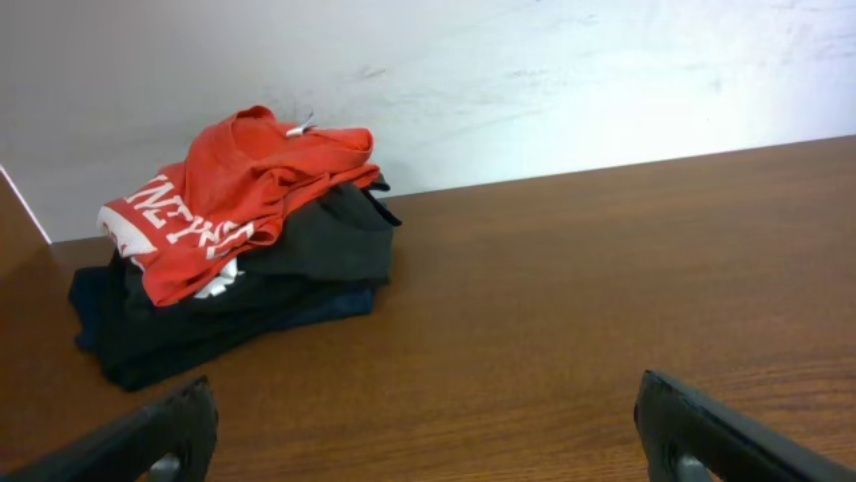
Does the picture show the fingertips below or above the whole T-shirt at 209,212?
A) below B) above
A
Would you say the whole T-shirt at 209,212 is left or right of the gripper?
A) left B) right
A
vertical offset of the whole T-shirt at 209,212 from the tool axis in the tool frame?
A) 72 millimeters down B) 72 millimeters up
A
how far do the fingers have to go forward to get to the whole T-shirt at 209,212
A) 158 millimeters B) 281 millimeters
B
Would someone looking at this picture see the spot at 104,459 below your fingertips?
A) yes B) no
A
